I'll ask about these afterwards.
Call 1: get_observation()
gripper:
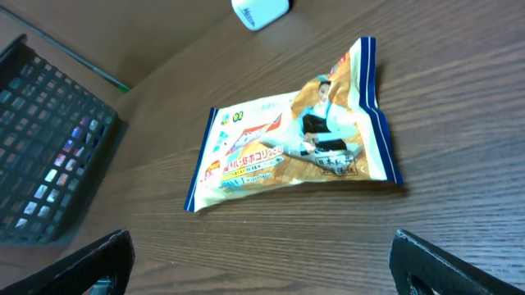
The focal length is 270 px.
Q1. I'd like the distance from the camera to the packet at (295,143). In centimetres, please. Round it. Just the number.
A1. 20

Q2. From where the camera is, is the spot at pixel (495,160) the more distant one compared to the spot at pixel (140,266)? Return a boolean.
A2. False

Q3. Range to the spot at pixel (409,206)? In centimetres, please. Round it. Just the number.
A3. 17

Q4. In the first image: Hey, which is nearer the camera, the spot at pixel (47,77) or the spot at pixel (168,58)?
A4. spot at pixel (47,77)

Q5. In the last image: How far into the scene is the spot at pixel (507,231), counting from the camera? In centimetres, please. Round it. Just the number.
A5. 14

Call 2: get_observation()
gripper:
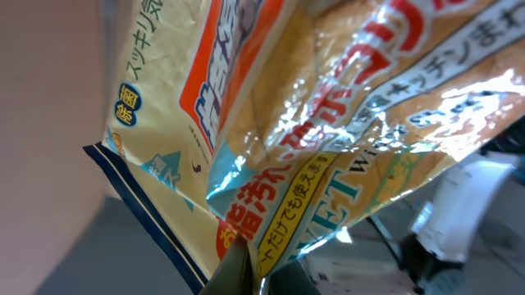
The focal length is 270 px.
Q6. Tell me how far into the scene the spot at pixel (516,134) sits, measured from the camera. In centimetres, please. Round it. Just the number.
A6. 37

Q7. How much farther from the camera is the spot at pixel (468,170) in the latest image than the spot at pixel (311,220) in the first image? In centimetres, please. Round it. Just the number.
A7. 20

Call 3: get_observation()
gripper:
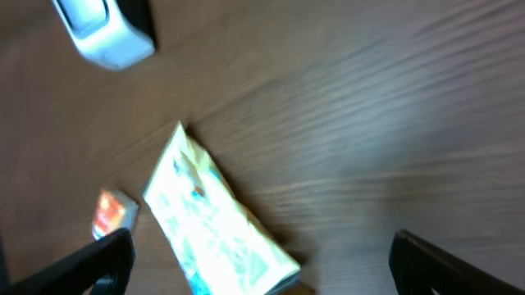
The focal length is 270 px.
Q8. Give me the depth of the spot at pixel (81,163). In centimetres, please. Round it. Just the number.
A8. 45

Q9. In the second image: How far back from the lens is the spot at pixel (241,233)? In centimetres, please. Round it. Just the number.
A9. 8

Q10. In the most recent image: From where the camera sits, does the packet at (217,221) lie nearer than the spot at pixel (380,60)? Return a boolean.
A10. False

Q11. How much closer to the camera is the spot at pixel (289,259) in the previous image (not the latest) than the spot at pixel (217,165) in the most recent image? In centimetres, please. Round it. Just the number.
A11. 27

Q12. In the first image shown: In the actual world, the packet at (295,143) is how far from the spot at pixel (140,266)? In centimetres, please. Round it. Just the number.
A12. 28

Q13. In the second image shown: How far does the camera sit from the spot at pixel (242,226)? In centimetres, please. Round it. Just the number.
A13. 8

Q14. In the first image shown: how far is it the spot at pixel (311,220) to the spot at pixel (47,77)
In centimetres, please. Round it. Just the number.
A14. 66

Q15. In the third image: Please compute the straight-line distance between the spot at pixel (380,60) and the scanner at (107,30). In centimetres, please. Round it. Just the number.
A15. 32

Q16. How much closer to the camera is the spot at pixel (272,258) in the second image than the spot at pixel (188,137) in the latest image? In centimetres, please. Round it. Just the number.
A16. 27

